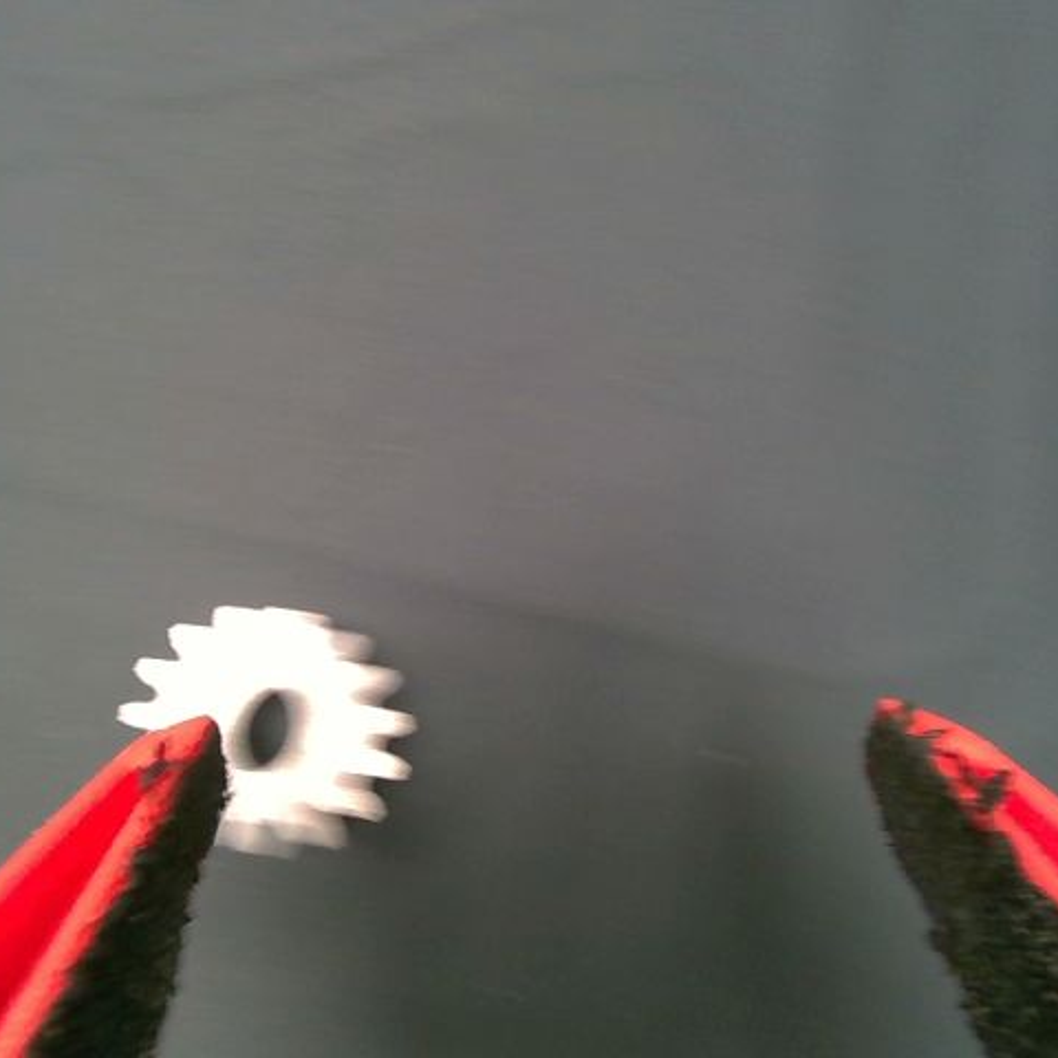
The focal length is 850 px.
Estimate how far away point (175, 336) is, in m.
0.176
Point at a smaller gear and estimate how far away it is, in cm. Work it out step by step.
Location: (247, 660)
Edges: (202, 626), (354, 817)
Apparent span = sqrt((354 - 202)^2 + (817 - 626)^2) = 244 px
Physical span ≈ 4.3 cm
Distance from the camera = focal length * physical span / apparent span = 850 * 4.3 / 244 = 15.0 cm
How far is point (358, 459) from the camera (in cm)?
17.6
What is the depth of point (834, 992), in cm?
16.7
